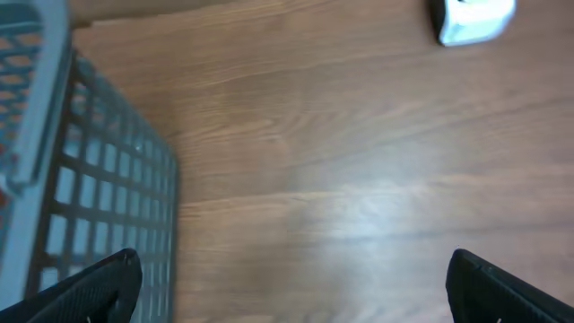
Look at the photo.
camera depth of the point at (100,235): 250 millimeters.
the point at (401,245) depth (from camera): 395 millimeters.
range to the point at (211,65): 519 millimeters.
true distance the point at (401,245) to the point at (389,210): 49 millimeters.
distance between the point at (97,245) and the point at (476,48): 572 millimeters.
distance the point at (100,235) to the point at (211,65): 359 millimeters.
